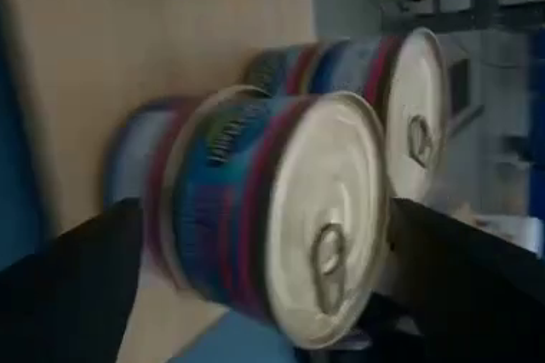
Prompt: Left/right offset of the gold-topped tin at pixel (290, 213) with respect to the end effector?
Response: Right by 0.009 m.

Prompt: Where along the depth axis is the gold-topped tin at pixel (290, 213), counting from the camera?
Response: About 0.136 m.

